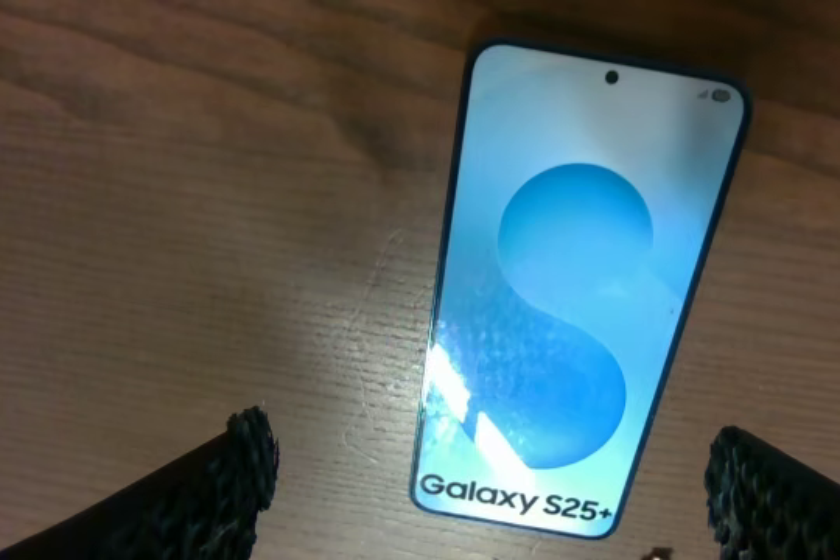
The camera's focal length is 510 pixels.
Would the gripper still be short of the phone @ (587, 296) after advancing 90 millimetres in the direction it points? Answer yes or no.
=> No
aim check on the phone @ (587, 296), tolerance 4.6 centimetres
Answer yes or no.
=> Yes
